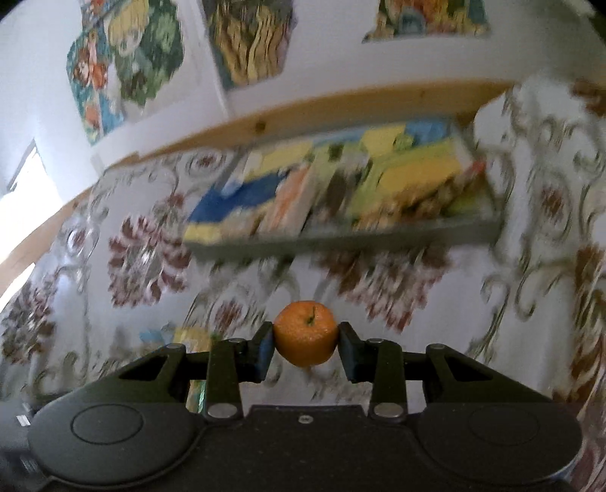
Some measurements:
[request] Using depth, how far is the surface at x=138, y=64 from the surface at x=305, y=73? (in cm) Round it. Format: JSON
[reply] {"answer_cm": 43}
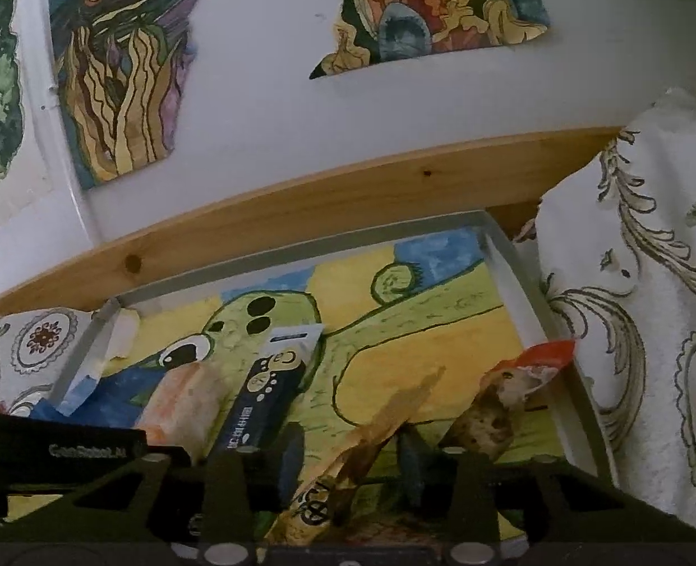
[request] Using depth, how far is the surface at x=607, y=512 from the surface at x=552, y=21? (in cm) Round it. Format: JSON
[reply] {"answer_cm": 43}
